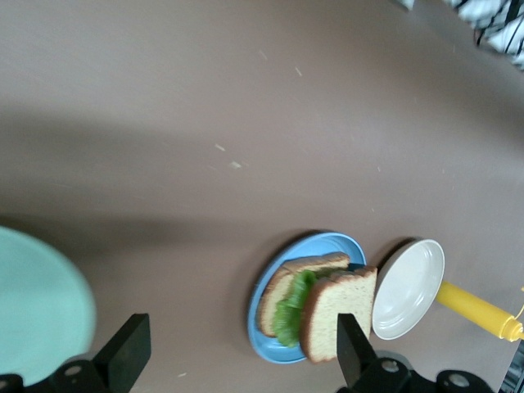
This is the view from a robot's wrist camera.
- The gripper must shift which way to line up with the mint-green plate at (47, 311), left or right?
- Left, that's it.
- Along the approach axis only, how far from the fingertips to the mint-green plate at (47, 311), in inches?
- 4.0 inches or so.
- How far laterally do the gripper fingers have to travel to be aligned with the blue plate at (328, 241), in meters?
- 0.097 meters right to line up with the blue plate at (328, 241).
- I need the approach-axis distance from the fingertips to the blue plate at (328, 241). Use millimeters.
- The blue plate at (328, 241): 268 millimeters.
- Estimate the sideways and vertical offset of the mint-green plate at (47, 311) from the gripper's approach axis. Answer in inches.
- In the tool frame, pointing the fingers straight at the mint-green plate at (47, 311) calls for a shift of 6.9 inches left and 1.6 inches down.
